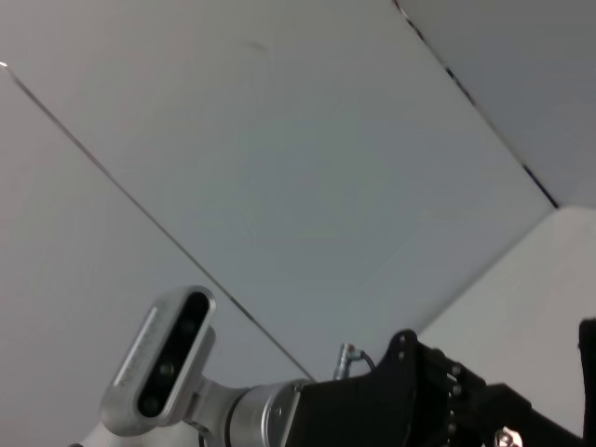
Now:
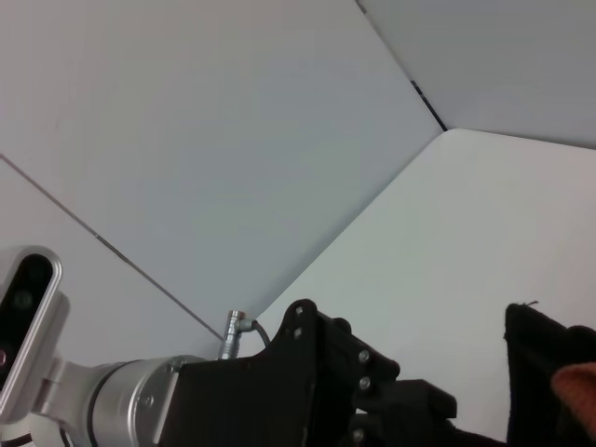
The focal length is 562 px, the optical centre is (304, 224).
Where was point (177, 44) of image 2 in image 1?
[306, 133]
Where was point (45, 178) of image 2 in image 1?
[192, 244]
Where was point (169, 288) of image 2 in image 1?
[288, 349]
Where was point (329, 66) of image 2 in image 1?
[440, 150]
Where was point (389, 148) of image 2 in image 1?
[501, 225]
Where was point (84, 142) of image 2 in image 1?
[225, 215]
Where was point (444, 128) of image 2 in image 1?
[556, 206]
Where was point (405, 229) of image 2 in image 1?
[517, 301]
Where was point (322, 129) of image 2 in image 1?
[433, 207]
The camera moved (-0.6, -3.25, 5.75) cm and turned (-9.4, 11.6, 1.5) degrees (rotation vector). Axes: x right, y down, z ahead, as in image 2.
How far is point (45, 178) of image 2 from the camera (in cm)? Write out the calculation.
In image 1: (192, 244)
Lens distortion: small
Corrected for the turn = (192, 244) rotated by (9.4, -11.6, -1.5) degrees = (65, 154)
Disparity in y = 154 - 178 = -24 px
Pixels from centre = 154 - 224 = -70 px
Depth = (focal length * move down - pixels from centre * move ahead) / disparity = (562 * (-3.25) - (-70) * 5.75) / (-24) = (-1826.5 - (-402.5)) / (-24) = -1424 / (-24) = 59.3 cm
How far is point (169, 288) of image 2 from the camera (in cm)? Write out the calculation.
In image 1: (288, 349)
Lens distortion: small
Corrected for the turn = (288, 349) rotated by (9.4, -11.6, -1.5) degrees = (175, 258)
Disparity in y = 258 - 288 = -30 px
Pixels from centre = 258 - 224 = 34 px
Depth = (focal length * move down - pixels from centre * move ahead) / disparity = (562 * (-3.25) - 34 * 5.75) / (-30) = (-1826.5 - 195.5) / (-30) = -2022 / (-30) = 67.4 cm
